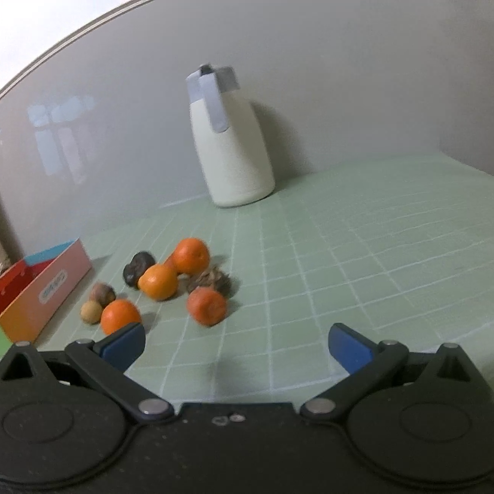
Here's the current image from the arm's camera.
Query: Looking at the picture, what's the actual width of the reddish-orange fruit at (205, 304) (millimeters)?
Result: 36 millimeters
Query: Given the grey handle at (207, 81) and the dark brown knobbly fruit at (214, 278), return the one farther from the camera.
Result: the grey handle
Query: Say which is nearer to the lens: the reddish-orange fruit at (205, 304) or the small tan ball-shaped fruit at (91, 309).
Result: the reddish-orange fruit
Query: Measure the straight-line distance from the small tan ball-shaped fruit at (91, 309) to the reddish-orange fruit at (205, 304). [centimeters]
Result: 15.0 centimeters
